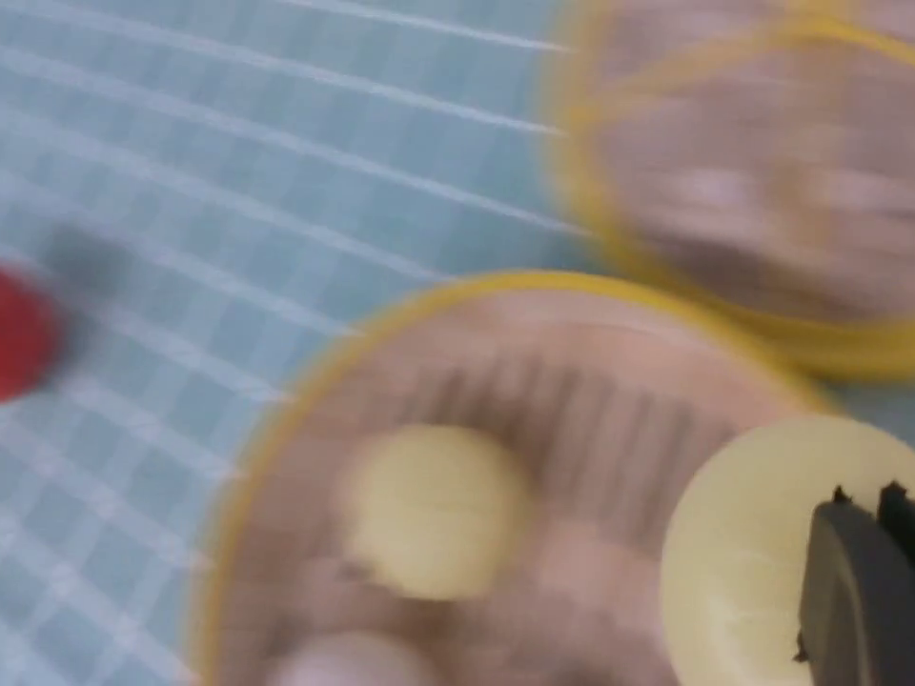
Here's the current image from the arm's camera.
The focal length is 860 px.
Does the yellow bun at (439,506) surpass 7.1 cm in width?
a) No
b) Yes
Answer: a)
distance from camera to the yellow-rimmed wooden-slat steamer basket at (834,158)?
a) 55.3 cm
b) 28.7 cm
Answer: b)
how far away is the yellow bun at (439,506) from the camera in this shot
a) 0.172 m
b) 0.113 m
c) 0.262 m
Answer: c)
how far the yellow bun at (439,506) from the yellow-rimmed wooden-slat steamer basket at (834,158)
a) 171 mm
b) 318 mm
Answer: a)
